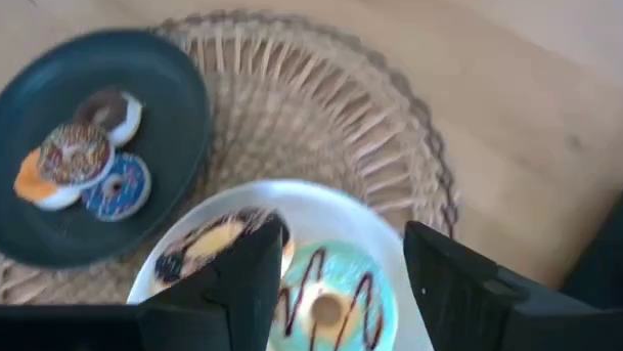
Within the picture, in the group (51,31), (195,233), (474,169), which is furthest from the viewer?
(51,31)

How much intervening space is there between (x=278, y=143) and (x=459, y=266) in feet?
0.658

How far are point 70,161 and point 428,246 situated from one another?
0.796 feet

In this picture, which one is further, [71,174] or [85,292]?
[85,292]

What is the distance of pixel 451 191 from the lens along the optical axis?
230 millimetres

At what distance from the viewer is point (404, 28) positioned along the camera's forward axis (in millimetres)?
280

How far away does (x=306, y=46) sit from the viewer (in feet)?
0.931

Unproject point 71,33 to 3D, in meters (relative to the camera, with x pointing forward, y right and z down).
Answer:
(0.336, -0.242, -0.143)

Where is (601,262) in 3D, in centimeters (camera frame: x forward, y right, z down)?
(19.0, 17.2, 5.2)

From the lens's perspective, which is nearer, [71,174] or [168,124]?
[71,174]

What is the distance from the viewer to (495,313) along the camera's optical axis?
6.2 centimetres

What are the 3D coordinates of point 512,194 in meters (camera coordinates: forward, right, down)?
(0.227, 0.140, 0.014)

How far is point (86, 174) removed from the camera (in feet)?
0.743

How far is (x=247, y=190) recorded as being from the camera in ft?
0.740

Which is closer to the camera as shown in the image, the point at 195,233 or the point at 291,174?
the point at 195,233

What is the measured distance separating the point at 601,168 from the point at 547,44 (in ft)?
0.345

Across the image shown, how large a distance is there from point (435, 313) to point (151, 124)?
26.0cm

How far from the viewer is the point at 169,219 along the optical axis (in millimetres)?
228

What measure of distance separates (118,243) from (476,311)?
24.7cm

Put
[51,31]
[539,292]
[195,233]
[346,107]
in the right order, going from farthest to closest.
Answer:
1. [51,31]
2. [346,107]
3. [195,233]
4. [539,292]

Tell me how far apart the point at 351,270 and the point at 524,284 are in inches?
5.43

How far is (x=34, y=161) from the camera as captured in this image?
0.830 feet

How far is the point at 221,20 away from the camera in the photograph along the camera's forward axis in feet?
1.006
